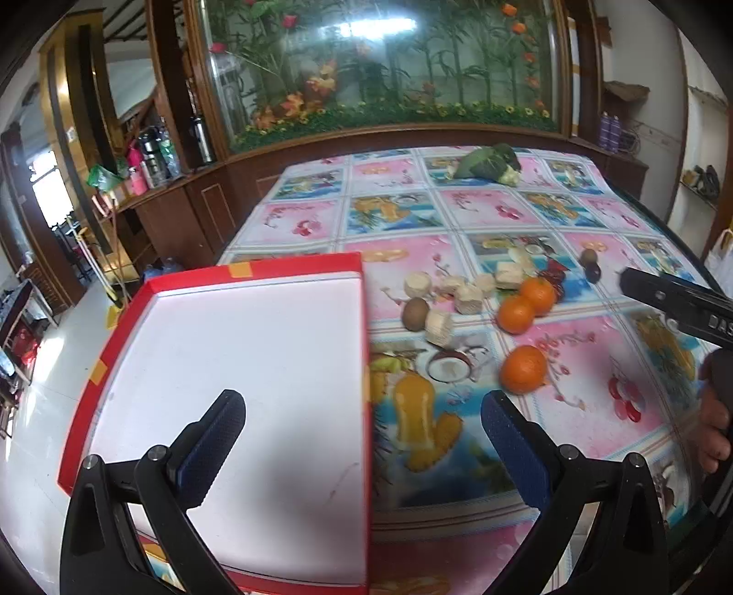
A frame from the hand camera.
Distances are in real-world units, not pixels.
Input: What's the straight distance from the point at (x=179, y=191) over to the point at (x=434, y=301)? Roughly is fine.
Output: 143 cm
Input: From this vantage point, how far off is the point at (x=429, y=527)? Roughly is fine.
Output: 12 cm
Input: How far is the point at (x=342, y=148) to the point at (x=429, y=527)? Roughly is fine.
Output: 135 cm
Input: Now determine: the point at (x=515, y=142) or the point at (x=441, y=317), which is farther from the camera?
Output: The point at (x=515, y=142)
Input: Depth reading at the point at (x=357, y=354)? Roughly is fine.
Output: 21 cm
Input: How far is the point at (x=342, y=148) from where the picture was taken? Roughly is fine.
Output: 115 cm
